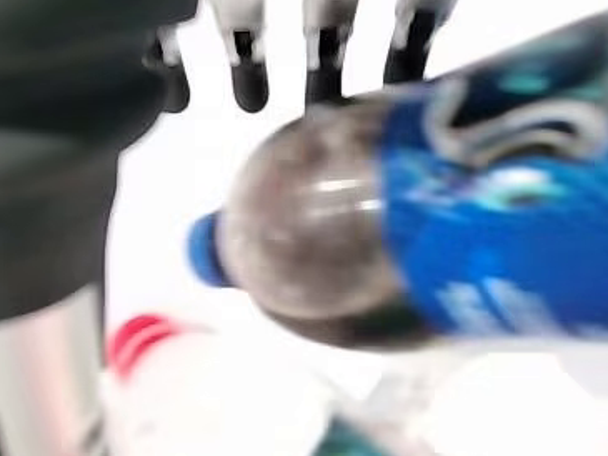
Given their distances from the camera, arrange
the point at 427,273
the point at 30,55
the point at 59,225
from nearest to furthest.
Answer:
1. the point at 30,55
2. the point at 59,225
3. the point at 427,273

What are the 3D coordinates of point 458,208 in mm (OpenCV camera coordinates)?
(27, -3, 97)

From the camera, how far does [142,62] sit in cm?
6.6

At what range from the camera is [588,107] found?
0.087m

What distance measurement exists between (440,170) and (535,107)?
1.8 centimetres

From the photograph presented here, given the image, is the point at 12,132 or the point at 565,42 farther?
the point at 565,42

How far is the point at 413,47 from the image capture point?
149mm

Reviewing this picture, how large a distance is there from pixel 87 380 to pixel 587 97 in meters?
0.100

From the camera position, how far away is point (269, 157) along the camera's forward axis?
4.69 inches

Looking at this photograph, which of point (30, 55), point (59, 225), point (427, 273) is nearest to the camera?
point (30, 55)

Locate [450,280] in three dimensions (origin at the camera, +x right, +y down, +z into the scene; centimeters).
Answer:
(2.7, 1.0, 10.1)

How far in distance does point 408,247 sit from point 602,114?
37 mm

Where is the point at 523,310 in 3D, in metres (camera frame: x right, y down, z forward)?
(0.039, 0.015, 0.098)

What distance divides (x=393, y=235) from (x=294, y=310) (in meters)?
0.030

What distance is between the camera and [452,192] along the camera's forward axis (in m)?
0.098

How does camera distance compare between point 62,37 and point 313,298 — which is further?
point 313,298

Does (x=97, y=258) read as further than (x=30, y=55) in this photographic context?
Yes

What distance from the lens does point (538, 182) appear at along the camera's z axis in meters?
0.090

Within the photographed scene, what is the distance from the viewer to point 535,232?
0.091 metres

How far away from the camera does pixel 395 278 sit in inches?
4.20

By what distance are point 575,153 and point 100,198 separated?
73mm

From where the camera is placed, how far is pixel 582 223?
87 mm

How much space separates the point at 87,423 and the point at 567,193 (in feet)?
0.324
